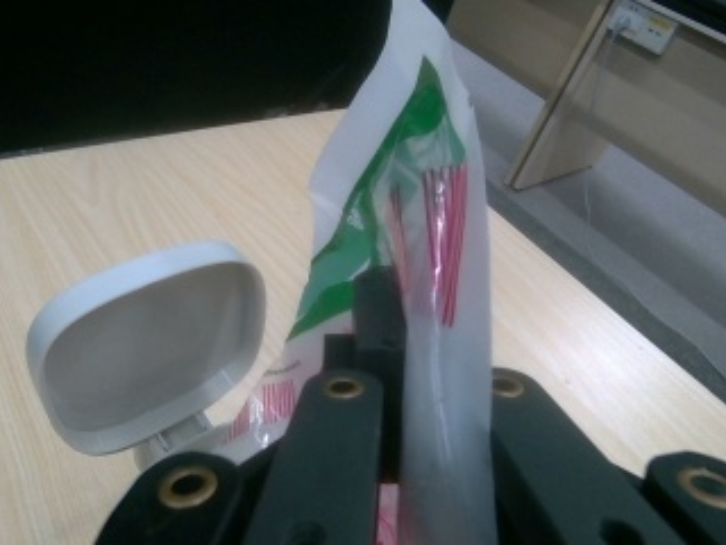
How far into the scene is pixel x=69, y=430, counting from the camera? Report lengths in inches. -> 5.9 inches
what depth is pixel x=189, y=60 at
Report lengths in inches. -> 29.2 inches
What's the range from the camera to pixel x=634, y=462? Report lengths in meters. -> 0.353 meters
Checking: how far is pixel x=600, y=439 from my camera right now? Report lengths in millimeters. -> 360 millimeters
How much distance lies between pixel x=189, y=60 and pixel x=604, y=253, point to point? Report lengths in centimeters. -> 144.7 centimeters
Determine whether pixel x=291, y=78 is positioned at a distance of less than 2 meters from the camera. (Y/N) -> Y
